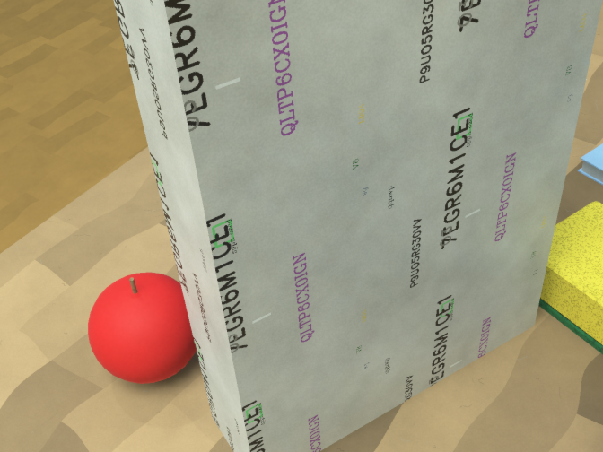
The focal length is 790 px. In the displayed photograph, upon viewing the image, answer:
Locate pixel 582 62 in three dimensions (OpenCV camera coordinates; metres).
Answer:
(0.124, -0.072, 0.346)

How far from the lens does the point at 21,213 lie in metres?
1.79

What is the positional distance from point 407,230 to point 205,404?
16.9cm

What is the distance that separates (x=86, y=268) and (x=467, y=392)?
0.26m

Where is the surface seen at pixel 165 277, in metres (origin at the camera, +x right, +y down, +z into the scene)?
(-0.076, 0.029, 0.446)

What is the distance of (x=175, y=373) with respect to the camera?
44.4 centimetres

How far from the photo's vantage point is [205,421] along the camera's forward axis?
1.425ft

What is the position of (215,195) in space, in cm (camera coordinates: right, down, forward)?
(-3.0, -1.1, 27.5)

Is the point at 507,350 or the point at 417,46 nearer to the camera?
the point at 417,46

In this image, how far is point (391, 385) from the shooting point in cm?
41.7

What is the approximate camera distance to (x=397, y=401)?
43.0 cm

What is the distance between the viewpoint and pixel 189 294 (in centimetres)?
35.5

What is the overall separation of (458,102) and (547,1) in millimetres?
52

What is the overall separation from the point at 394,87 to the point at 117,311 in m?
0.21

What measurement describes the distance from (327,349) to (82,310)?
0.665 feet

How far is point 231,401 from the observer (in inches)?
14.51

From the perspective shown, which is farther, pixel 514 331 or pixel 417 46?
pixel 514 331

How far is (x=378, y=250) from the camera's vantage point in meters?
0.34

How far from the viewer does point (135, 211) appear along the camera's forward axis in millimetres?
570

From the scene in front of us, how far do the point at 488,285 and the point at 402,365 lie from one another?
0.201 ft
